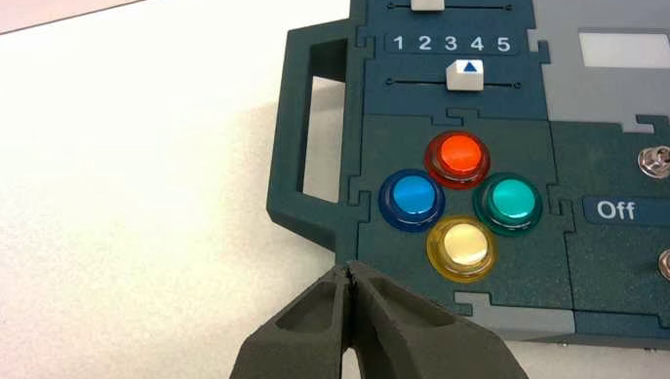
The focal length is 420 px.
**Question:** Between pixel 93,0 and pixel 335,333, which is further from where the shot was taken?
**Answer:** Pixel 93,0.

**Question:** Check whether the camera can see a yellow button. Yes or no?
**Answer:** Yes.

**Question:** Can you see the dark handle? Yes or no?
**Answer:** Yes.

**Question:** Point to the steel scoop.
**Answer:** I don't see a steel scoop.

